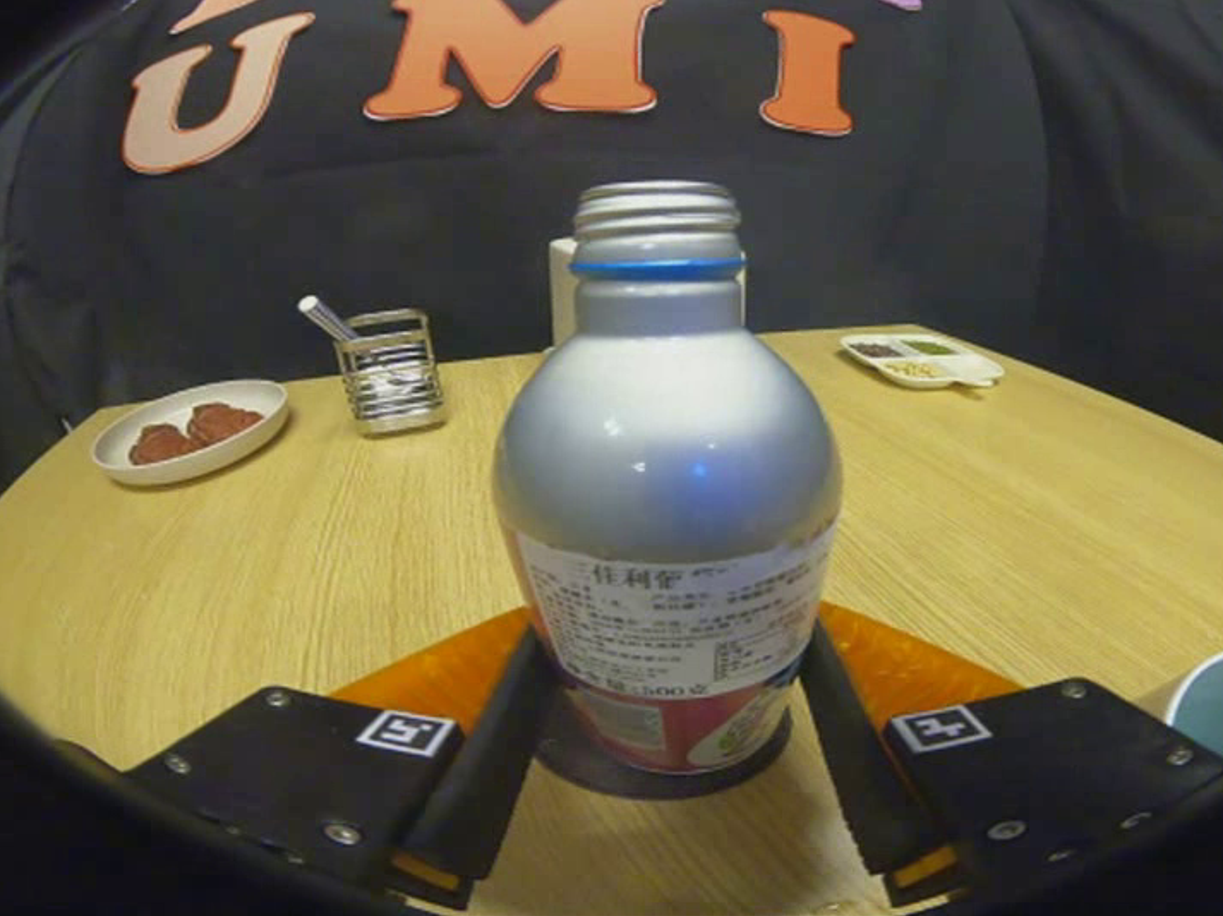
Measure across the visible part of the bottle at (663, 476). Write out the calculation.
Real size ≈ 5.7 cm
Endpoints: (505, 529), (826, 422)
Size in pixels = √((826 - 505)² + (529 - 422)²) = 338 px
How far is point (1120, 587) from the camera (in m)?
0.196
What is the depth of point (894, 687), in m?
0.086
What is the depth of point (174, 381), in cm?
50.8
